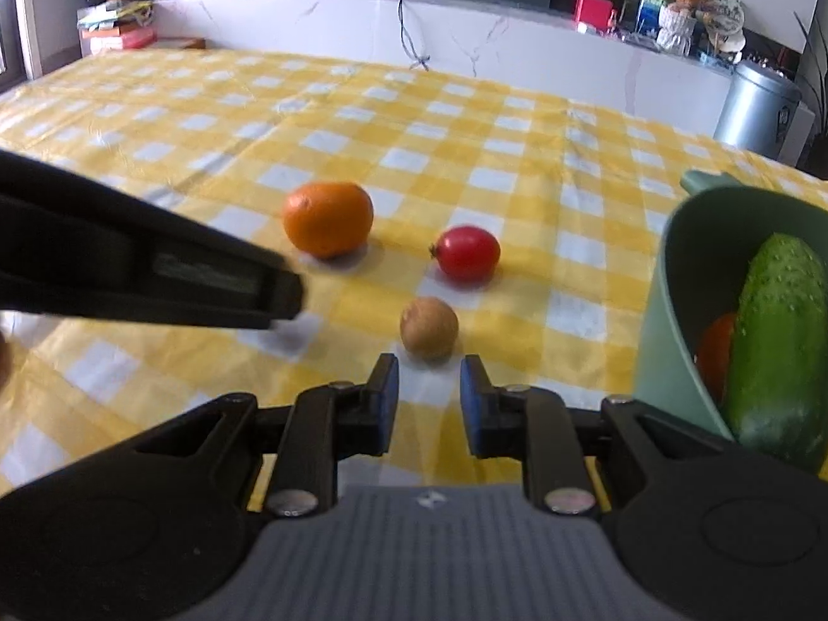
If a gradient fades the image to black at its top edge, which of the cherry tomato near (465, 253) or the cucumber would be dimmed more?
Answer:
the cherry tomato
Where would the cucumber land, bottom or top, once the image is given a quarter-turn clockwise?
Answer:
bottom
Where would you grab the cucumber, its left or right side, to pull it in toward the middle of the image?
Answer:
left
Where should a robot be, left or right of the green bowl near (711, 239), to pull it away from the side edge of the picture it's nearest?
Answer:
left
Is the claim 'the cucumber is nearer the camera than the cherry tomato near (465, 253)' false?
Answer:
no
